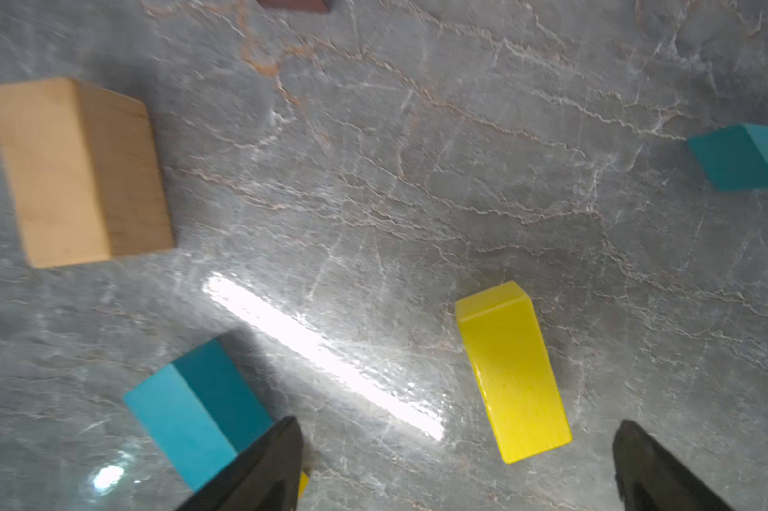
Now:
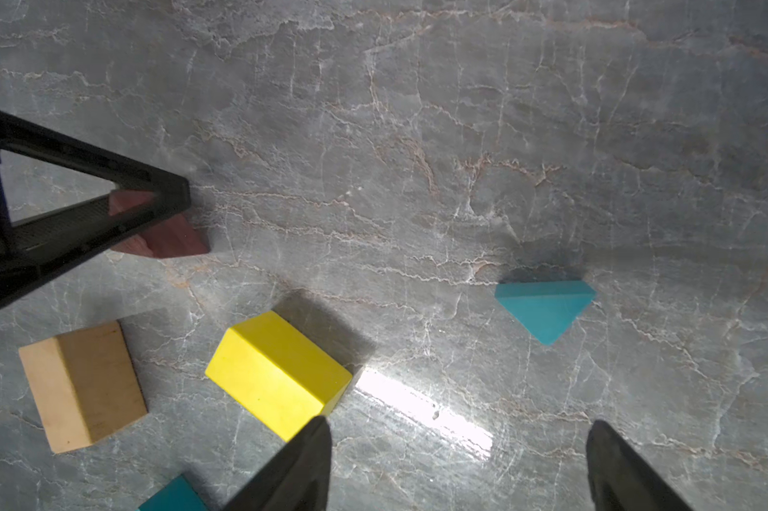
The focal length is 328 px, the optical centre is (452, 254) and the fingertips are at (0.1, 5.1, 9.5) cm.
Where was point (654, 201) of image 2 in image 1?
out of view
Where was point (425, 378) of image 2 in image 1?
[581, 238]
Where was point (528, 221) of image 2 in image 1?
[732, 74]
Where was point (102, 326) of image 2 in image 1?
[128, 102]
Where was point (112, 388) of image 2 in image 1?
[138, 193]
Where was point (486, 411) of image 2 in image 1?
[641, 283]
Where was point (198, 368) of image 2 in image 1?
[271, 191]
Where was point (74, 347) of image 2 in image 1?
[94, 110]
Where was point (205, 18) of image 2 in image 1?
out of view
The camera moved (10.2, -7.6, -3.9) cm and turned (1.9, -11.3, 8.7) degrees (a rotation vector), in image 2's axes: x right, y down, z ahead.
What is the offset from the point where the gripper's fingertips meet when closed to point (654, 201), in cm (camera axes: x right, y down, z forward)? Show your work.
In image 1: out of view, so can't triangulate
Depth ≈ 15.2 cm
Right of the camera ≈ 9.4 cm
Down from the camera ≈ -2.3 cm
From the fingertips = (right, down, depth) - fingertips = (9.4, -2.3, 15.2) - (0.1, 5.1, 9.5) = (9.3, -7.4, 5.7) cm
Would the fingertips close on that exact spot? no
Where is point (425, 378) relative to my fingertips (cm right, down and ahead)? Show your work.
In image 1: (581, 238)
Lens distortion: small
Corrected for the turn = (581, 238) rotated by (-1.9, 11.3, -8.7) degrees = (659, 221)
Parallax in x = 659 - 425 = 234 px
Pixels from centre = 659 - 452 = 207 px
Depth = (focal length × move right - pixels from centre × move ahead) / parallax = (328 × 10.2 - 207 × (-3.9)) / 234 = (3345.6 - (-807.3)) / 234 = 4152.9 / 234 = 17.7 cm
Right of the camera ≈ -1.5 cm
Down from the camera ≈ 6.3 cm
From the fingertips = (right, down, depth) - fingertips = (-1.5, 6.3, 17.7) - (0.1, 5.1, 9.5) = (-1.6, 1.2, 8.2) cm
Would the fingertips close on that exact spot? no
